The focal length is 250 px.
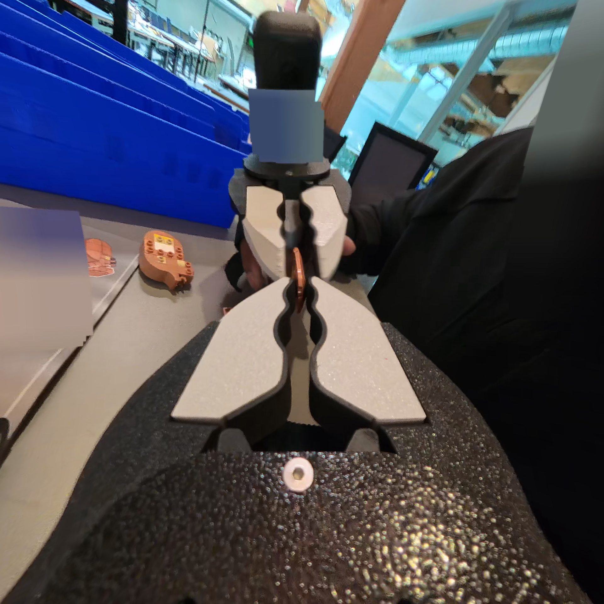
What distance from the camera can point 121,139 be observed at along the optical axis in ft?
0.770

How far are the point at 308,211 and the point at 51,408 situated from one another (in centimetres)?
18.7

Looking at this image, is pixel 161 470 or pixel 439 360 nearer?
pixel 161 470

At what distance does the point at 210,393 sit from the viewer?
68 mm

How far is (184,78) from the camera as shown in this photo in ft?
12.450

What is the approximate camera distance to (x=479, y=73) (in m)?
3.714

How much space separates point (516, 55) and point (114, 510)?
4643 millimetres

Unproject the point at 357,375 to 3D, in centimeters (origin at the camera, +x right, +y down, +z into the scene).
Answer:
(1.6, 2.1, 7.4)

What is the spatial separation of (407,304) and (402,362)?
27.7cm

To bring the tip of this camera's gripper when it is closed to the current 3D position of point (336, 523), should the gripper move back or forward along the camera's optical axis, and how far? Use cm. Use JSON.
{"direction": "back", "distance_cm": 10.0}

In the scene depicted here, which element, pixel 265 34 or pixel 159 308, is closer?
pixel 265 34

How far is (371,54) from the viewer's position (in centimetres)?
135.0

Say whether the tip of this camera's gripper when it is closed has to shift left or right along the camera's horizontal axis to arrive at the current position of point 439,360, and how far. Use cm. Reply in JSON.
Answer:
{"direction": "right", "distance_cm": 14.9}

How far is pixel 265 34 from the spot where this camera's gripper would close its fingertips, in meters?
0.156

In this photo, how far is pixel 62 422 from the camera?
12.8 cm

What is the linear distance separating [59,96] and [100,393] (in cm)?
23.0

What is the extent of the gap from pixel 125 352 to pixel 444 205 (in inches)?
14.93

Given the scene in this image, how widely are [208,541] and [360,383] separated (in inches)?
1.84

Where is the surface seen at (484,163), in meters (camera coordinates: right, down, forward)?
(0.223, -0.169, 0.309)

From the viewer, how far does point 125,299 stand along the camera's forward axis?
0.198 m

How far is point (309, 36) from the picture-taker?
15.8 cm

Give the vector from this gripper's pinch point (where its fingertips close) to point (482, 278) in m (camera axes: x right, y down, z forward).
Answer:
(0.182, -0.013, 0.113)

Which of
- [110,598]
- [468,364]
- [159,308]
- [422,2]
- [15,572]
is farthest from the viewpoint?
[422,2]

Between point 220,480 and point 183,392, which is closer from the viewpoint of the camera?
point 220,480

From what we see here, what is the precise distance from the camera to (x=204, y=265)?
27.5 centimetres

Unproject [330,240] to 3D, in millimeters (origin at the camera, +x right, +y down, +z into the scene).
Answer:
(18, -38, 158)

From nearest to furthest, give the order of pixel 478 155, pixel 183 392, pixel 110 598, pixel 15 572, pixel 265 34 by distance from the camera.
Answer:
pixel 110 598, pixel 183 392, pixel 15 572, pixel 265 34, pixel 478 155
